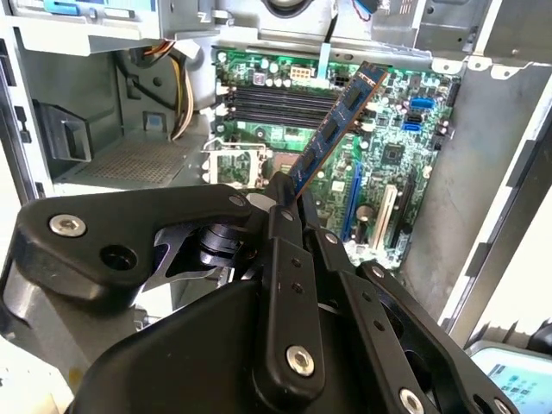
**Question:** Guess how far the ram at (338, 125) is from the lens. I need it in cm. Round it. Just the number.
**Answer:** 13

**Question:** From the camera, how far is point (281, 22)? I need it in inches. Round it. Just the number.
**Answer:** 13

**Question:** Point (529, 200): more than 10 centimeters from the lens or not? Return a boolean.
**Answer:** true

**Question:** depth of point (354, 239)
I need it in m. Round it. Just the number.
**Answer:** 0.42

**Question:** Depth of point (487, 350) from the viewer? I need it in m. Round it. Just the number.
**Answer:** 0.50

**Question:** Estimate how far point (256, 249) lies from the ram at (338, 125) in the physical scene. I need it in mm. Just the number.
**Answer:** 60

